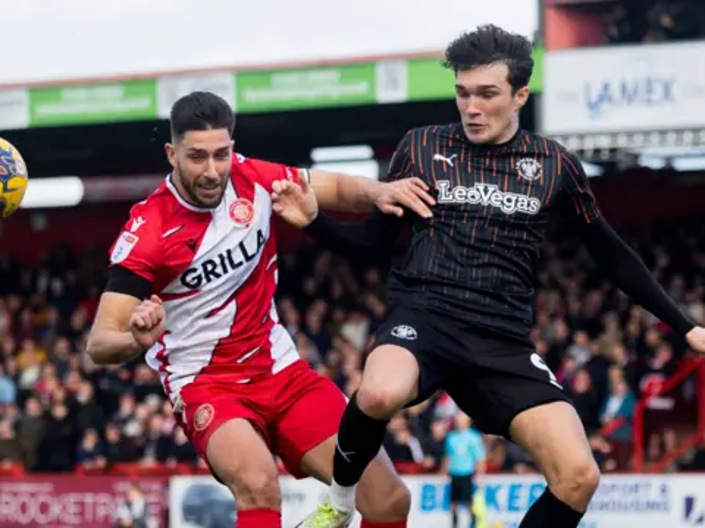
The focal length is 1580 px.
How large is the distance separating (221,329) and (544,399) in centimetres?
157

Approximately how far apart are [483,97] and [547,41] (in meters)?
12.6

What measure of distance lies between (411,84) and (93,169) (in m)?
8.86

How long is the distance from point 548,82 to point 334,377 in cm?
436

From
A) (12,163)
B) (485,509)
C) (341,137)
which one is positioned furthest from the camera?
(341,137)

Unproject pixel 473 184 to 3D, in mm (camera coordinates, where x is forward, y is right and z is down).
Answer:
(6958, 531, -351)

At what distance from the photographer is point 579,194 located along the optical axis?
7.12 metres

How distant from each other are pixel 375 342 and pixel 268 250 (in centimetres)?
88

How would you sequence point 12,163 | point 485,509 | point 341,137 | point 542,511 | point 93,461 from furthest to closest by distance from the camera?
point 341,137 > point 93,461 > point 485,509 > point 12,163 > point 542,511

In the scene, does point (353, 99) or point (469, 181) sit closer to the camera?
point (469, 181)

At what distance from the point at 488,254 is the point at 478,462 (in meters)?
9.46

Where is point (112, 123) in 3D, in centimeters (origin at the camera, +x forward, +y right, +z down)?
(2275, -346, -202)

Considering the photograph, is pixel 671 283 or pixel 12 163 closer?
pixel 12 163

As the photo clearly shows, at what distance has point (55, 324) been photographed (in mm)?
23689

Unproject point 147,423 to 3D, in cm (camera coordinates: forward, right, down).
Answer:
(1897, -246, 191)

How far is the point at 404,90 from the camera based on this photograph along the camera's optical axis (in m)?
20.2

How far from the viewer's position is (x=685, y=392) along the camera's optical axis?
18.3 metres

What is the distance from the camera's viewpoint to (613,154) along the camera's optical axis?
19559mm

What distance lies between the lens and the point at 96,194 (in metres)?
26.7

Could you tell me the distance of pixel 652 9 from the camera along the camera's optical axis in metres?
19.0

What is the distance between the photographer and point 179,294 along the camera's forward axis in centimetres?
731

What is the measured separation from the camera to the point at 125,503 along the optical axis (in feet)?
56.0

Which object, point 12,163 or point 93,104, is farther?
point 93,104
